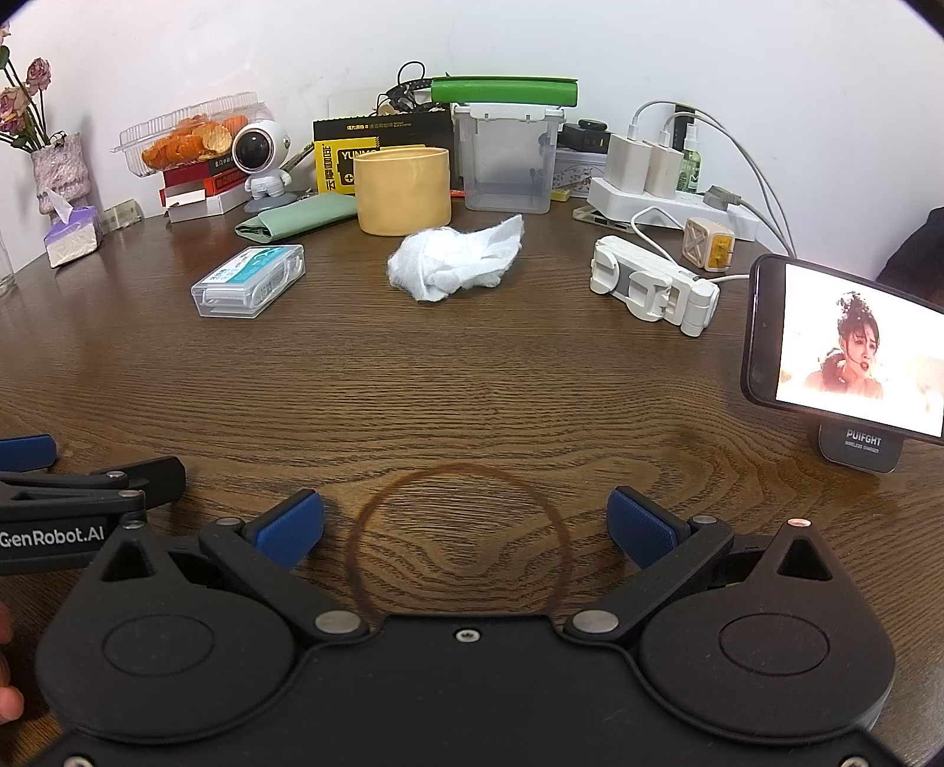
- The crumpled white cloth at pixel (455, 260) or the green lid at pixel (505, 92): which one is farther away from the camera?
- the green lid
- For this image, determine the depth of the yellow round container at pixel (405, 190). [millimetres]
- approx. 359 millimetres
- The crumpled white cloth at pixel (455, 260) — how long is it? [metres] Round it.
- approx. 0.09 metres
